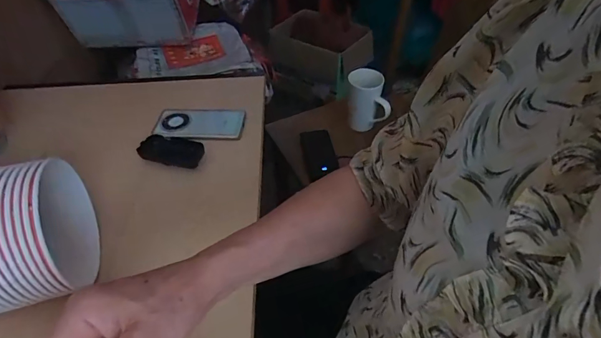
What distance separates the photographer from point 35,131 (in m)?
0.74

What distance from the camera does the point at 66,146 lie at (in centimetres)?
75.8

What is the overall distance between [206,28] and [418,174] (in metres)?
1.18

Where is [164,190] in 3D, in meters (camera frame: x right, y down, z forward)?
(-0.227, 0.036, 0.618)

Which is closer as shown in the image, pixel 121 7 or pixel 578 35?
pixel 578 35

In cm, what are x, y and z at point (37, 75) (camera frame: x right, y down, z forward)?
(-81.3, -29.0, 114.3)

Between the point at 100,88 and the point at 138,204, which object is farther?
the point at 100,88

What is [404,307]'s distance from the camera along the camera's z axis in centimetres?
27.3

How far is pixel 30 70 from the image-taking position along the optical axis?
1128 mm

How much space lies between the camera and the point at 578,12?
221 mm

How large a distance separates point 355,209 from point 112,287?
22.9 cm

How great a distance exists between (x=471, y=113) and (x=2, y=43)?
1.26 m

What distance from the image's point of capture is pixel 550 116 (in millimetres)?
218

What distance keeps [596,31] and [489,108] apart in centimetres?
6.7

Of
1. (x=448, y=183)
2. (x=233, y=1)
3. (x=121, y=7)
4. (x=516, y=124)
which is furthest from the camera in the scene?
(x=233, y=1)

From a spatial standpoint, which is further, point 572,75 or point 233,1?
point 233,1

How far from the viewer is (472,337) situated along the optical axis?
0.715 feet

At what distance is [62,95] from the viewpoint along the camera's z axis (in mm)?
776

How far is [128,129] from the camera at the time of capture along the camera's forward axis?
78.6 centimetres

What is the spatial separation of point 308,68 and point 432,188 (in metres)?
1.40

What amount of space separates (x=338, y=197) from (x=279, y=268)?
3.69 inches

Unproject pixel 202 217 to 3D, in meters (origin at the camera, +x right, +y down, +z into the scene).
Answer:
(-0.168, 0.084, 0.633)

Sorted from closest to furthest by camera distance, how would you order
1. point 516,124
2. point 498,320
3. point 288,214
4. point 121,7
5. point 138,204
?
1. point 498,320
2. point 516,124
3. point 288,214
4. point 138,204
5. point 121,7
